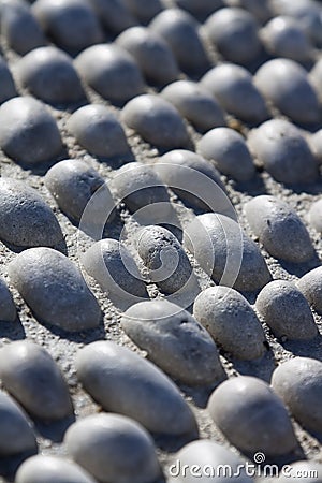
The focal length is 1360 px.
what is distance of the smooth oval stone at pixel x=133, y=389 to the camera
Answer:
Somewhere near 62.6cm.
